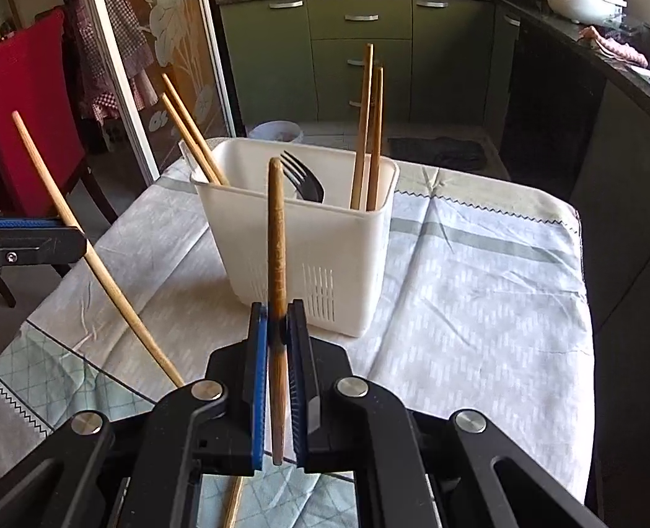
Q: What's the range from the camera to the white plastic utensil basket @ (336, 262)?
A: approx. 26.7 centimetres
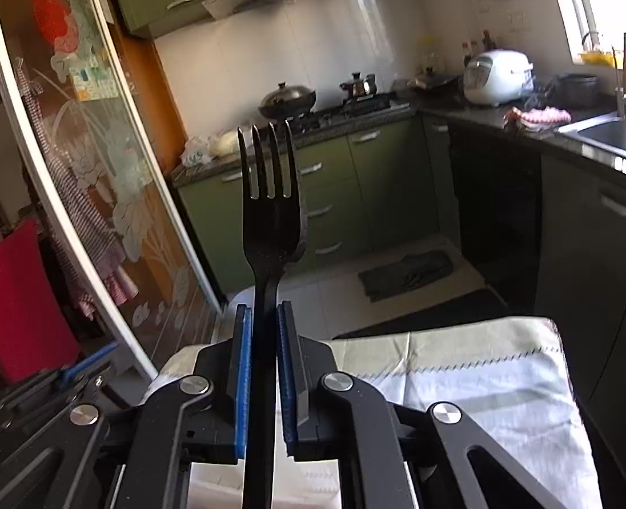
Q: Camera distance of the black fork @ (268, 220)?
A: approx. 13.4 centimetres
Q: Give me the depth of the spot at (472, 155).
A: approx. 120.7 centimetres
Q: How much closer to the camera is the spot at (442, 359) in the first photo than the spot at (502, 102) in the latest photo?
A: 83.0 centimetres
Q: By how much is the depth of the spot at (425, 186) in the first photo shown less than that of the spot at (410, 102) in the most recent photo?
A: 117.8 centimetres
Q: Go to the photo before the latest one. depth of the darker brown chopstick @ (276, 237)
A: approx. 13.1 centimetres
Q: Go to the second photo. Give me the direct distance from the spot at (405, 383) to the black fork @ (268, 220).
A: approx. 34.8 centimetres
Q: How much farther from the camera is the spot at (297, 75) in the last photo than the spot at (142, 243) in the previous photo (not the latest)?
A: 147.2 centimetres
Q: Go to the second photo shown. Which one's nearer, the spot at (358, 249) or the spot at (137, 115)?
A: the spot at (137, 115)
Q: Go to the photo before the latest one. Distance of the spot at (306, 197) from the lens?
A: approx. 28.7 centimetres
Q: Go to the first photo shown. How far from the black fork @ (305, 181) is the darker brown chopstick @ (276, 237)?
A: approx. 16.3 centimetres
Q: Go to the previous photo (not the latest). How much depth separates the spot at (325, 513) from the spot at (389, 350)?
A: approx. 9.0 centimetres
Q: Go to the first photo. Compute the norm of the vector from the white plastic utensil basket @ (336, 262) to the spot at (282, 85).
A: approx. 166.6 centimetres
